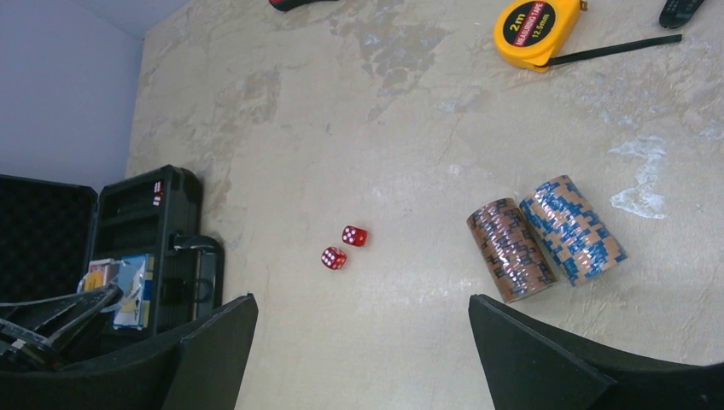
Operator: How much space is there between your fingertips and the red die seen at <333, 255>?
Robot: 0.223 metres
